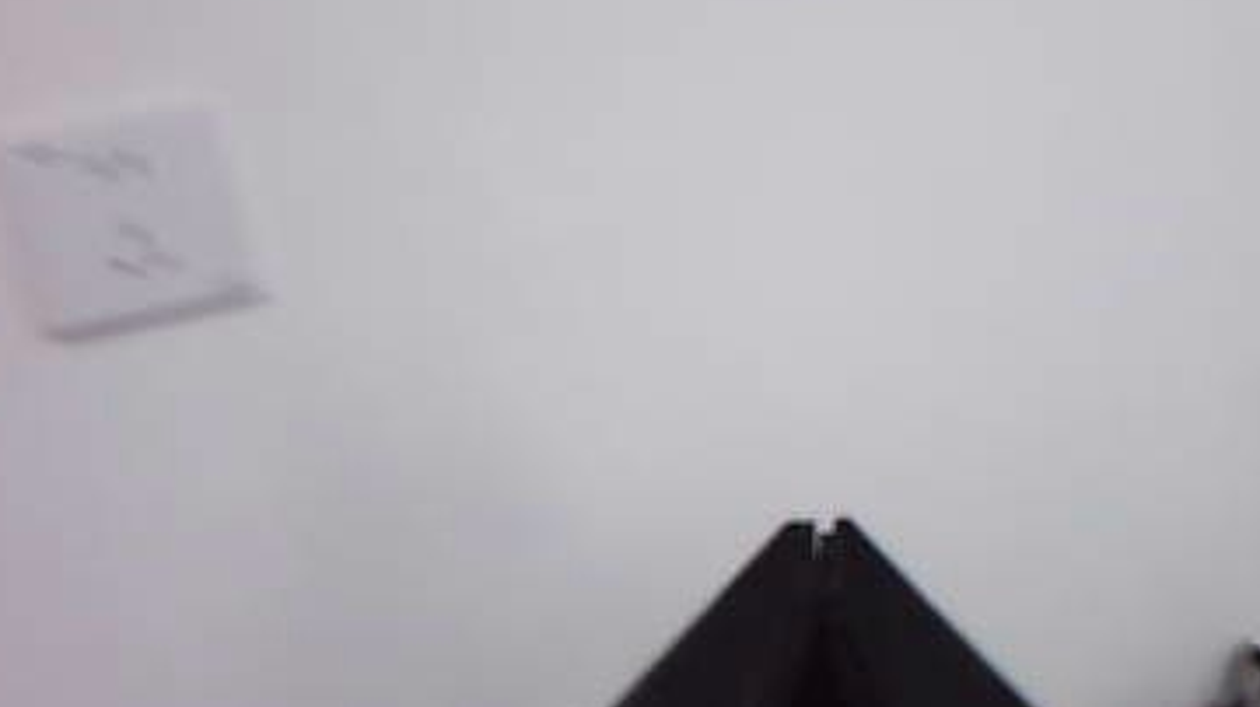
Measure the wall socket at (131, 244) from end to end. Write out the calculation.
Real span ~ 8.9 cm
Edge pixels: (101, 122), (150, 319)
Span in pixels = sqrt((150 - 101)**2 + (319 - 122)**2) = 203 px
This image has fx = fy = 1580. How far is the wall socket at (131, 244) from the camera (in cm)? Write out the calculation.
Distance from the camera = focal length * real span / span in pixels = 1580 * 8.9 / 203 = 69.3 cm
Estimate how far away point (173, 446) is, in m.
0.72
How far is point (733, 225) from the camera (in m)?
0.80
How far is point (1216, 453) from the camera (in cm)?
95.2
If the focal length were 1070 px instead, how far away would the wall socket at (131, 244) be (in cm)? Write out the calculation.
Distance from the camera = focal length * real span / span in pixels = 1070 * 8.9 / 203 = 46.9 cm
